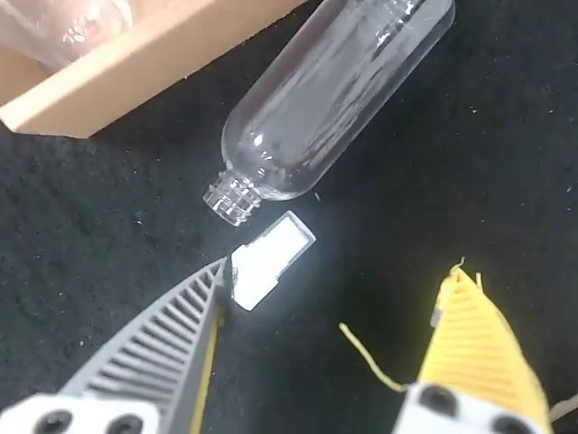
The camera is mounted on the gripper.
> Find the distance between the spot at pixel (86, 358) and the camera.
18.9 cm
> Tell me the distance from the viewpoint to the spot at pixel (103, 108).
15.2 cm
> Tell me if the spot at pixel (63, 157) is beyond 7 cm from the camera.
yes
> How far does the spot at pixel (194, 212) lie from the point of view of this shot?
18.3 cm
> how far away is the spot at pixel (309, 385) from the spot at pixel (303, 281)
4.8 cm
> Tell me the distance from the viewpoint to the spot at pixel (303, 281).
18.5 cm
> distance the spot at pixel (103, 108) and the spot at pixel (408, 42)
11.5 cm
> the depth at the spot at pixel (408, 42)?
15.2 cm
